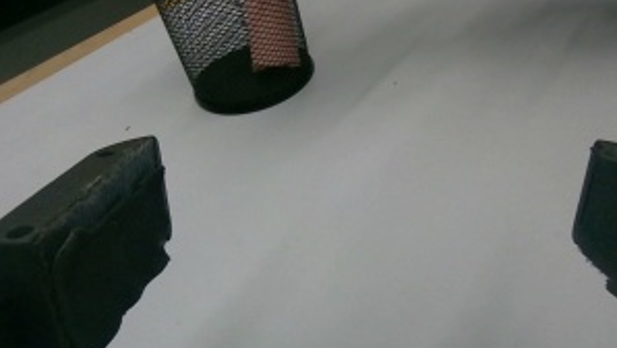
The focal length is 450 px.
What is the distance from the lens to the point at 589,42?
10.38 inches

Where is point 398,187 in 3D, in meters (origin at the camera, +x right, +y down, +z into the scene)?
(0.042, 0.006, 0.205)

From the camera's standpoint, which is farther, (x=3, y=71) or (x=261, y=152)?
(x=3, y=71)

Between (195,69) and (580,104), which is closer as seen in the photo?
(580,104)

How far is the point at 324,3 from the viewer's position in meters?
0.392

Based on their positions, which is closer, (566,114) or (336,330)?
(336,330)

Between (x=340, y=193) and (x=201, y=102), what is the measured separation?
5.20 inches

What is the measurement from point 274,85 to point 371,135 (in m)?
0.079

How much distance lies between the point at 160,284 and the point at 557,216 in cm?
16.6

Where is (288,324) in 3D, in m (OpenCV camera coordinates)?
(-0.007, 0.055, 0.165)

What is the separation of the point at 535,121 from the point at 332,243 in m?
0.123

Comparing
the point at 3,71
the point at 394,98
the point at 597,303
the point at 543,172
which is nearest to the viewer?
the point at 597,303

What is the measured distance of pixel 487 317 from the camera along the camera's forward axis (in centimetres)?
14.9

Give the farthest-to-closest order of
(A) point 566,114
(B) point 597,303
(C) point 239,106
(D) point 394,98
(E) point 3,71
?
(E) point 3,71, (C) point 239,106, (D) point 394,98, (A) point 566,114, (B) point 597,303

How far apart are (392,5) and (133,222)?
0.328m

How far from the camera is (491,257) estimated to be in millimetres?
166

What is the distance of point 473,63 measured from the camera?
0.272 metres

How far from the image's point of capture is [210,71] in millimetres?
275

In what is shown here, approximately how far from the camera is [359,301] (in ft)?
0.543

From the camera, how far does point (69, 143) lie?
0.299 m

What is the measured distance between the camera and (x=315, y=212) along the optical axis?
0.671ft

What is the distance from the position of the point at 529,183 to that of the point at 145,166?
0.162m

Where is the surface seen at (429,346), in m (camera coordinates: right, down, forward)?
(0.040, 0.057, 0.146)
